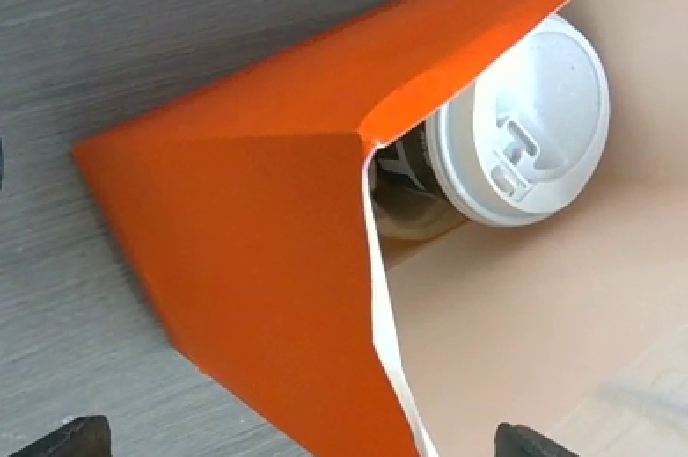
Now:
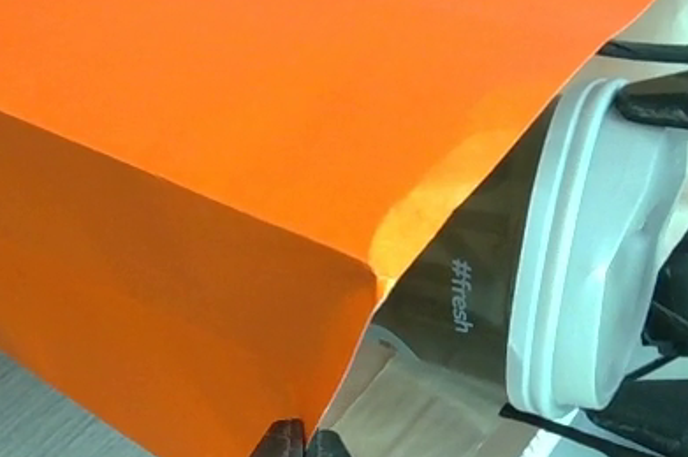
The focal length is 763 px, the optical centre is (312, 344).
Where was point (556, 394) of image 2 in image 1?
moved
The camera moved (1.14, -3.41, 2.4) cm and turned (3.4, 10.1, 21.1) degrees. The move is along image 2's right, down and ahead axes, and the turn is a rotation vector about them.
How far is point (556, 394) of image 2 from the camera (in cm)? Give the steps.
Match in image 1: it moved, so can't triangulate
Depth by eye ≈ 17.9 cm
